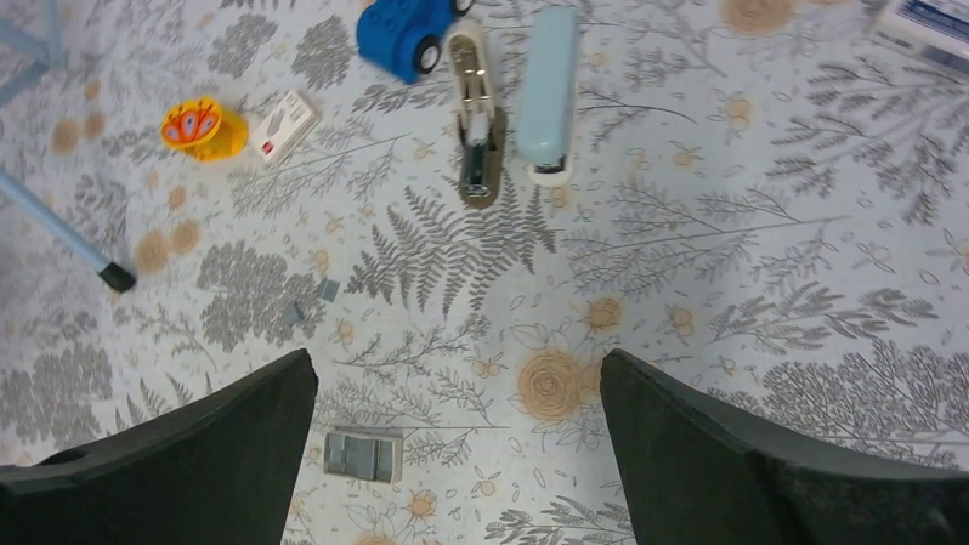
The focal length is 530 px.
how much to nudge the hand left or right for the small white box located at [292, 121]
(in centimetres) left 12.9cm
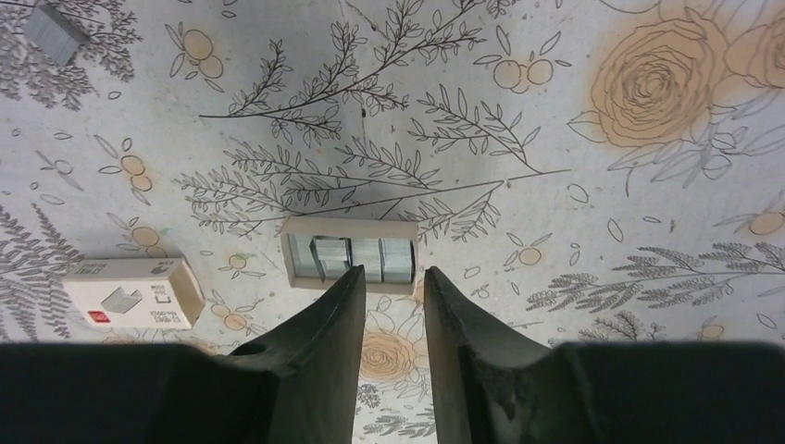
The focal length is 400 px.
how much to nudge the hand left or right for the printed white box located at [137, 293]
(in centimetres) left 11.7cm
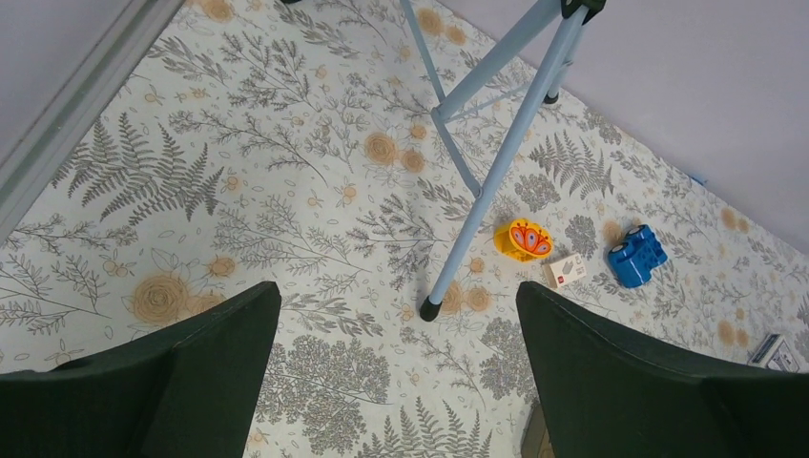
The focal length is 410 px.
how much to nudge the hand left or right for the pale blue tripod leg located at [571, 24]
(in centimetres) right 11.4cm
